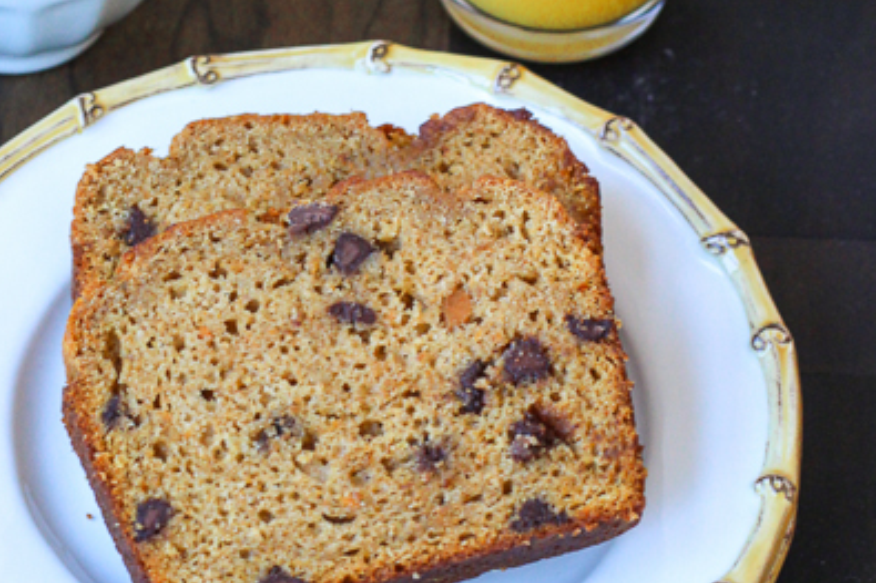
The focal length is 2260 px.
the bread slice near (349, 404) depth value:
494 mm
